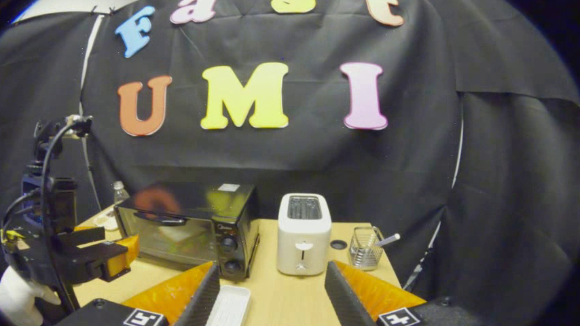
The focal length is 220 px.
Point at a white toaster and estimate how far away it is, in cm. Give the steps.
Position in the image: (303, 216)
Opposite edges: (278, 233), (330, 234)
Apparent size = sqrt((330 - 278)^2 + (234 - 233)^2) = 52 px
Actual size: about 12.0 cm
Depth = focal length * actual size / apparent size = 220 * 12.0 / 52 = 50.8 cm
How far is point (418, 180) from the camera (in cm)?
70.3
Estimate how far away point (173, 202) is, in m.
0.515
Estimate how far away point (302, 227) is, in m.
0.474
